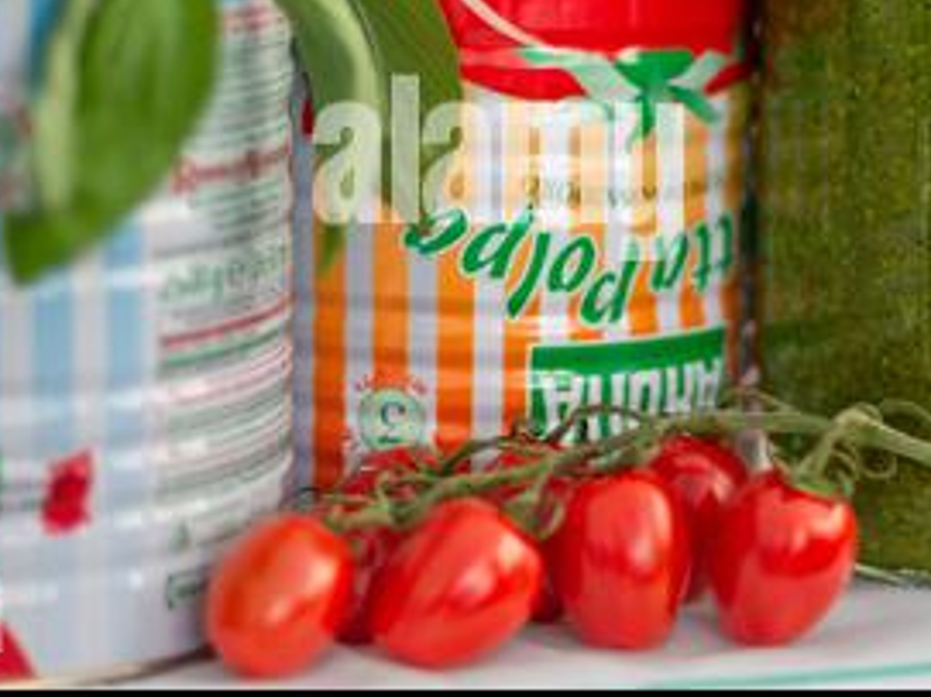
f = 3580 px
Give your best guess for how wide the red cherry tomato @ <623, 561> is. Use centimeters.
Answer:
roughly 3 cm
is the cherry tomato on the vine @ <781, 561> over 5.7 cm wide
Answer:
no
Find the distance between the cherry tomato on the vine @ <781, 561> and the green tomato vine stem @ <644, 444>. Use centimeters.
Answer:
roughly 4 cm
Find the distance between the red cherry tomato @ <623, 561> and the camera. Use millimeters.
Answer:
roughly 809 mm
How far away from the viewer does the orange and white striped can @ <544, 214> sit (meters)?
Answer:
roughly 0.87 m
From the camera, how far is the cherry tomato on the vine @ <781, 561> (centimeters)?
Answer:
roughly 81 cm
